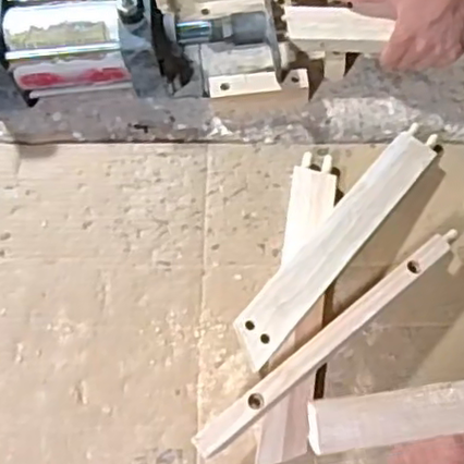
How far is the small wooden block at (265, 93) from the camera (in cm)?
77.2
